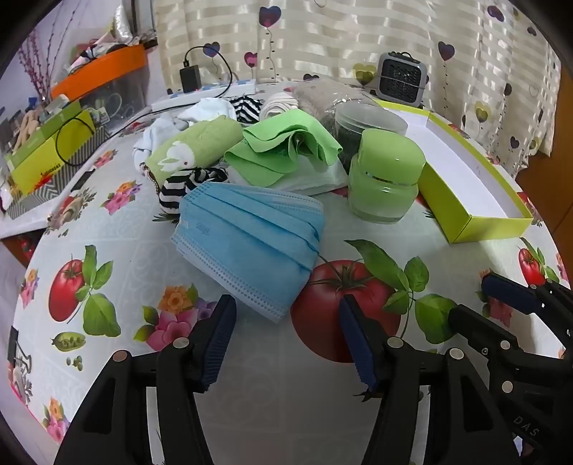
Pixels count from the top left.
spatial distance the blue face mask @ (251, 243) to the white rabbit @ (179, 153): 14.1 centimeters
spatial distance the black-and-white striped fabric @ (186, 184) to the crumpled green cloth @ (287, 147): 8.2 centimeters
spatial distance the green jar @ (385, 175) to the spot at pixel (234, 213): 9.9 centimeters
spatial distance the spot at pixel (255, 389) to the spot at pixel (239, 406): 1.3 centimeters
